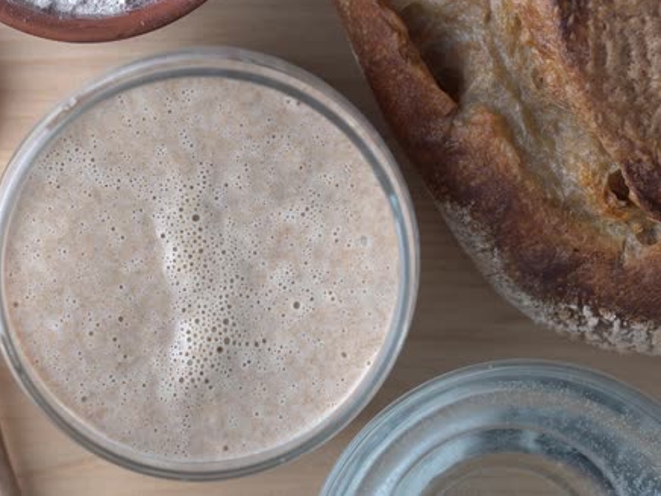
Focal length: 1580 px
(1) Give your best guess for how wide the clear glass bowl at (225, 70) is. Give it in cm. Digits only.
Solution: 12.3
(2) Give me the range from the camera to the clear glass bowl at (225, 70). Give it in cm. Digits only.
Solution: 44.5
